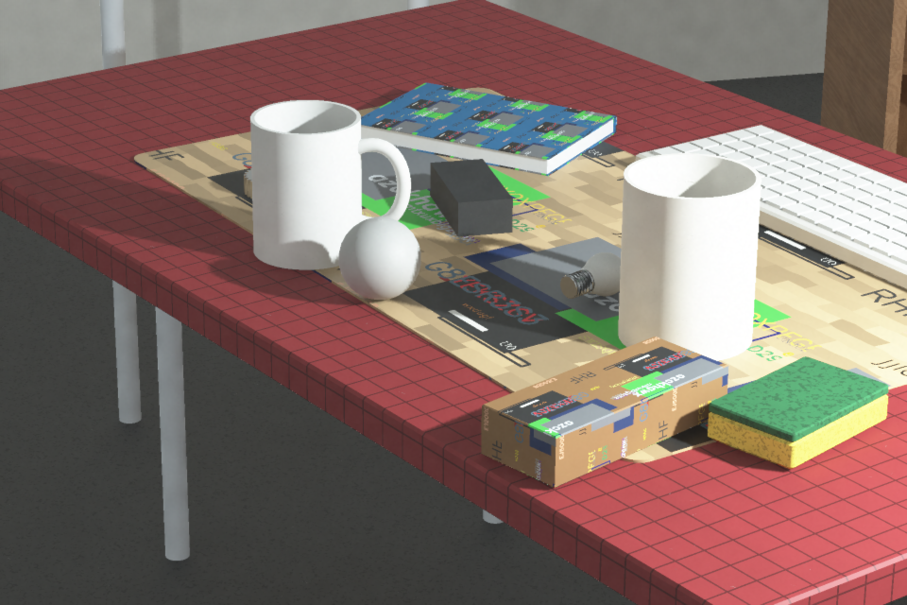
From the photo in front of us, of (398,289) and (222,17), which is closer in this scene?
(398,289)

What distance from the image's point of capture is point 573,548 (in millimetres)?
1472

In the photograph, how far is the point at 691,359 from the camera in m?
1.596

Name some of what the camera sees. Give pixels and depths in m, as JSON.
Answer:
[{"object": "box", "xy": [602, 410], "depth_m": 1.525}, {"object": "block", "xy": [470, 198], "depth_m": 1.880}]

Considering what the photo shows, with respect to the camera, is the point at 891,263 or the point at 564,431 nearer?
the point at 564,431

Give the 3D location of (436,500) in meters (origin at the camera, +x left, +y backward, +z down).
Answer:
(0.020, -3.093, 0.238)

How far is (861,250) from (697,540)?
1.434 feet

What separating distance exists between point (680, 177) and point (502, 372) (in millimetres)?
186

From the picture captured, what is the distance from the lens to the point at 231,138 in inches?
81.96

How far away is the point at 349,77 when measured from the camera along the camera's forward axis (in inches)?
88.27

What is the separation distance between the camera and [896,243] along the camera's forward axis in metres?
1.830

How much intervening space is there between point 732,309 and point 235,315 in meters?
0.338

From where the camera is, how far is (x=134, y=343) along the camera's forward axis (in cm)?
325.0

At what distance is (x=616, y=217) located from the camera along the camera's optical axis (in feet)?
6.298

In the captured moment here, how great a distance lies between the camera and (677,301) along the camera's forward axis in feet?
5.439

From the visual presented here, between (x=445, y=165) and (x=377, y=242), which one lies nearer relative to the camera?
(x=377, y=242)

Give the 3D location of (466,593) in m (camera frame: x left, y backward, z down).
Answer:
(-0.014, -2.882, 0.326)

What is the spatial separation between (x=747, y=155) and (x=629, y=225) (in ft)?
1.195
